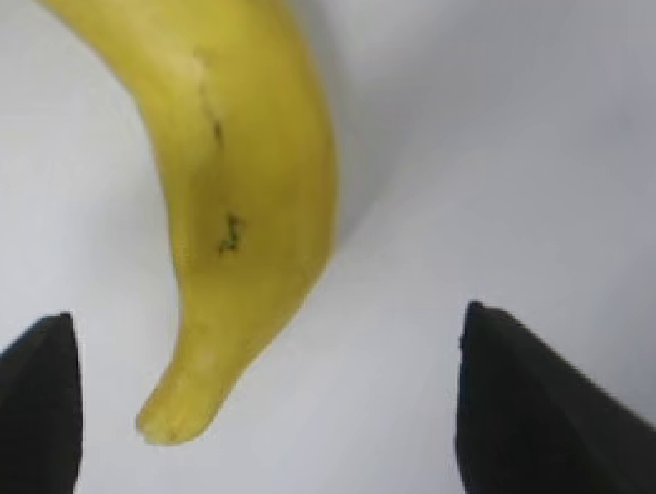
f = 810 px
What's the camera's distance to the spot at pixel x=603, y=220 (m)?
0.195 m
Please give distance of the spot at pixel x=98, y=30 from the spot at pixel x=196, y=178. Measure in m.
0.031 m
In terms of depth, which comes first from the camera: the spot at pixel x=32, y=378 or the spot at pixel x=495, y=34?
the spot at pixel x=32, y=378
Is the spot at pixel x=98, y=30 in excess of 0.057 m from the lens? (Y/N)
Y
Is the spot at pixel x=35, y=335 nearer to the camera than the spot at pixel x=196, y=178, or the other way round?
the spot at pixel x=35, y=335
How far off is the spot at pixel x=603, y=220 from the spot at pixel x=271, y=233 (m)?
0.086 m
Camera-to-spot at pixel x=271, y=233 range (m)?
0.152 m
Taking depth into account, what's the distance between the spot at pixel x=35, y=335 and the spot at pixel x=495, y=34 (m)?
0.123 m
